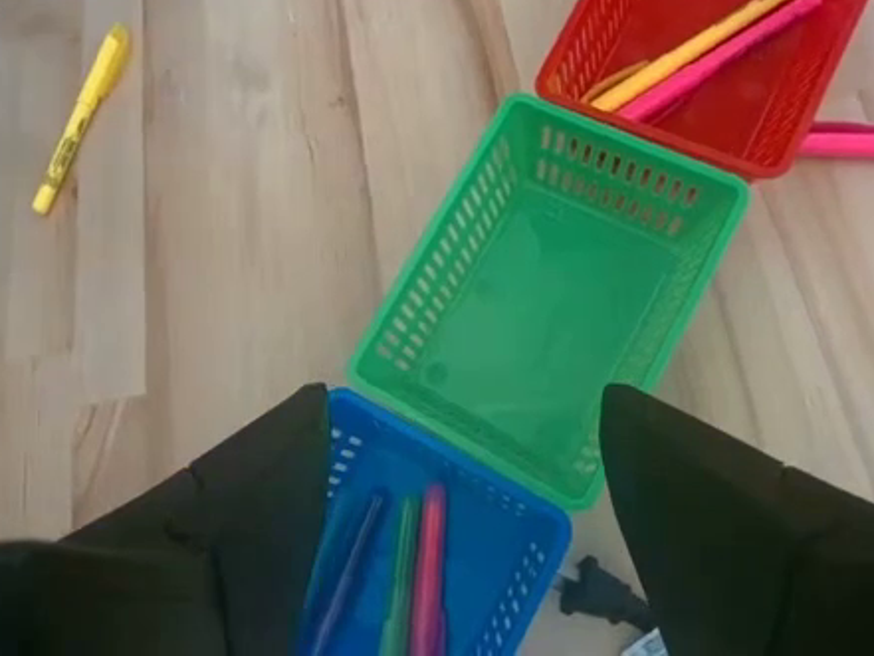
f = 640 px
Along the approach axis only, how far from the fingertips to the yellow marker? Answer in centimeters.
~33.0 cm
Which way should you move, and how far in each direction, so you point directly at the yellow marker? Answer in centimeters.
Left 22.1 cm; up 2.3 cm
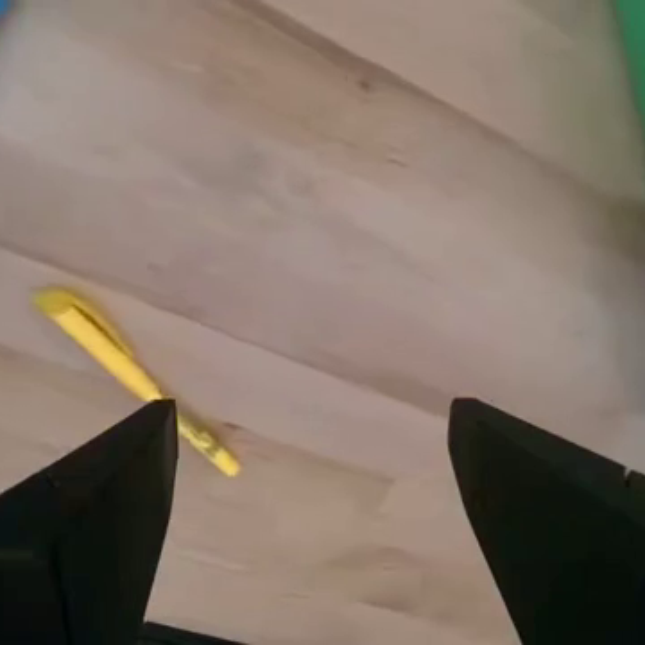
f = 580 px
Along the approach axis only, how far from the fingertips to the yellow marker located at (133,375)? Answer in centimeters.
~16.7 cm
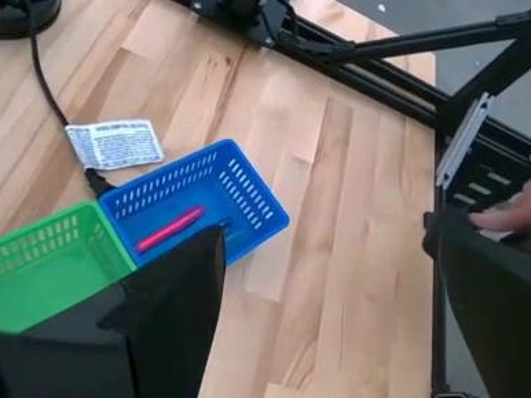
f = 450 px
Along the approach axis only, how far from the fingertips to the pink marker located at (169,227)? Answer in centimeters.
~31.4 cm
